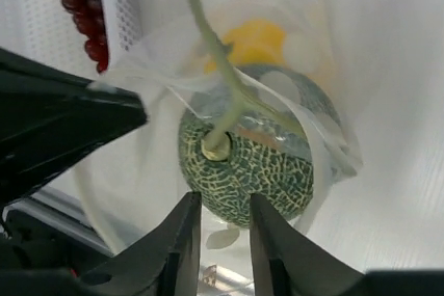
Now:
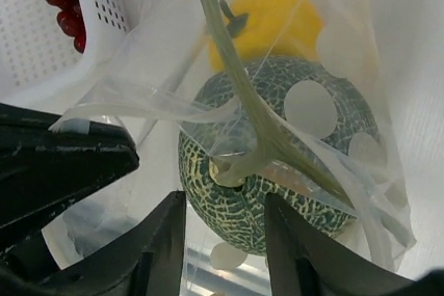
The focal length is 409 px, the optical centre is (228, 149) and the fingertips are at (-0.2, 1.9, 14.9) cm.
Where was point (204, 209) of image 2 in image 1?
[199, 183]
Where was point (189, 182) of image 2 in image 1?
[186, 162]
